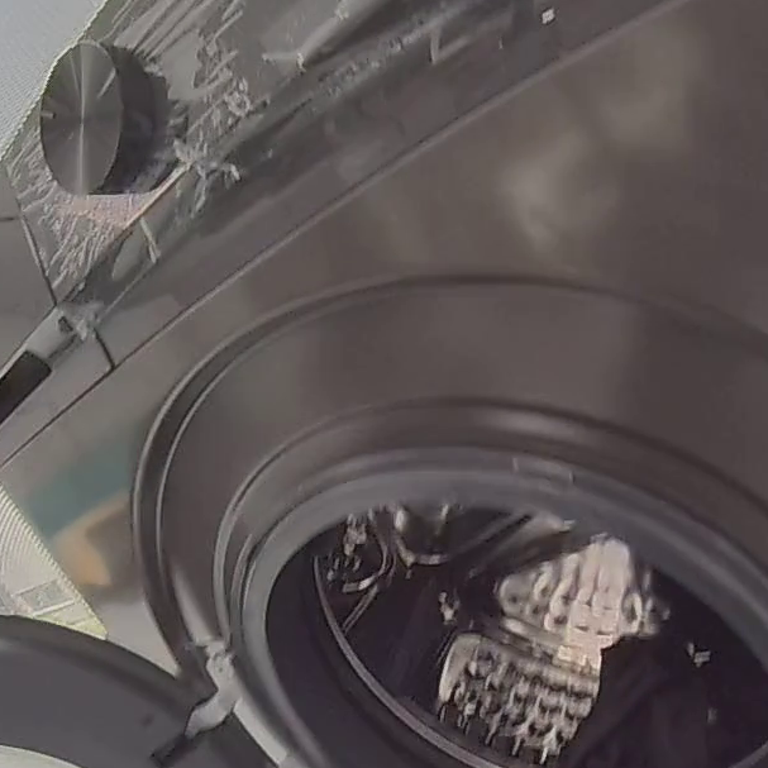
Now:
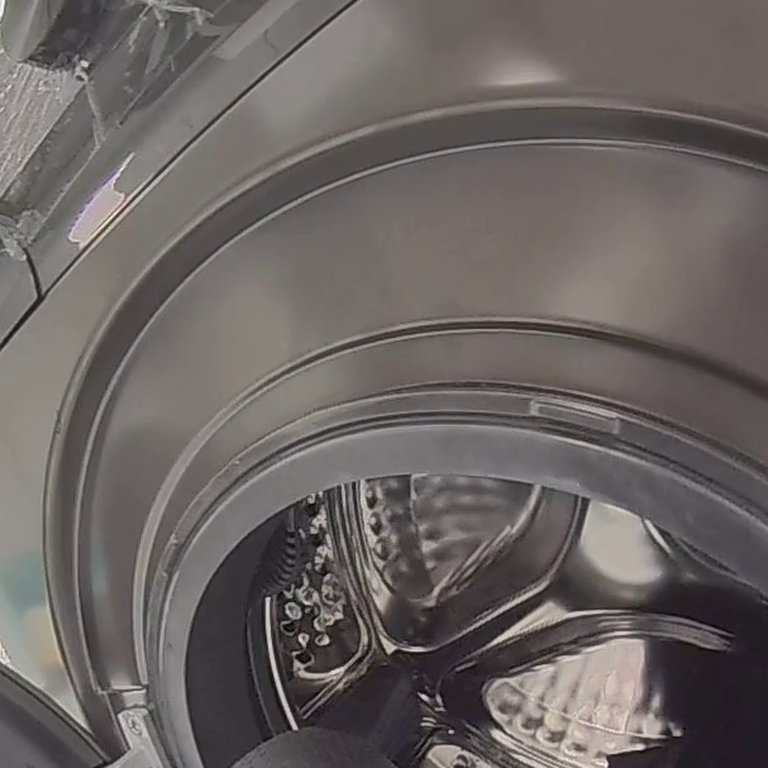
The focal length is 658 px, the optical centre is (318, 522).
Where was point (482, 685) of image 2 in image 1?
[494, 584]
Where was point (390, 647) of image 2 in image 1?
[410, 559]
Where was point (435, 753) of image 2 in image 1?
[458, 645]
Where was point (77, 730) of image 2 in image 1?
[176, 678]
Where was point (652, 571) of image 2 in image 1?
hidden
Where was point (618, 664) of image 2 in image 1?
[608, 559]
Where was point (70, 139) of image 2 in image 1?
[128, 256]
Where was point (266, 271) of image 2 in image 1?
[308, 359]
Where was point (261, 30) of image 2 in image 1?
[289, 194]
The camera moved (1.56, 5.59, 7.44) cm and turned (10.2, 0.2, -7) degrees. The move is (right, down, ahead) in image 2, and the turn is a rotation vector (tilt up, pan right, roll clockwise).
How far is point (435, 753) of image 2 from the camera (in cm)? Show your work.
Match in image 1: (458, 645)
Lens distortion: too large to triangulate
Depth by eye: about 57.5 cm
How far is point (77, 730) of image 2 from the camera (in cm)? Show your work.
Match in image 1: (176, 678)
Lens distortion: too large to triangulate
Depth by eye: about 32.7 cm
